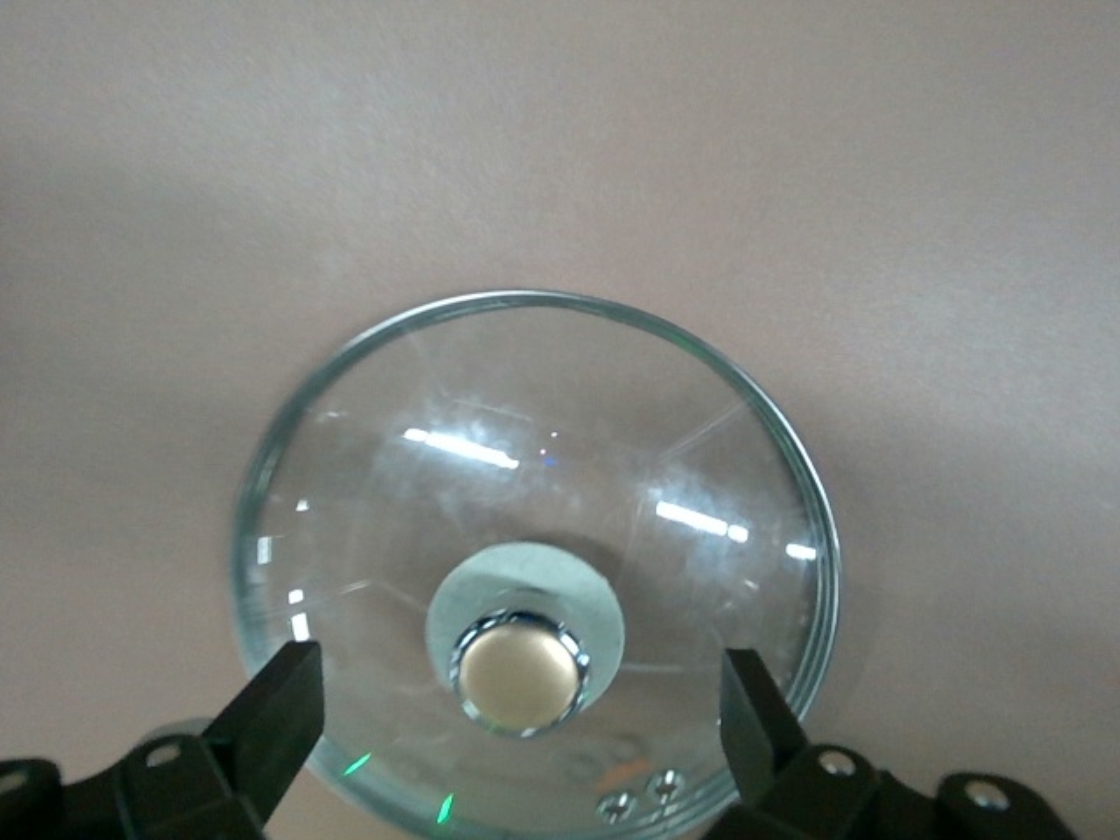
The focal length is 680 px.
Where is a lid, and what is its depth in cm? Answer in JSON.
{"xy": [527, 506], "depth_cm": 26.7}
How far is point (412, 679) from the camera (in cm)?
28.3
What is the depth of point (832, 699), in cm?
27.9
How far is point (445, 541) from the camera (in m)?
0.271
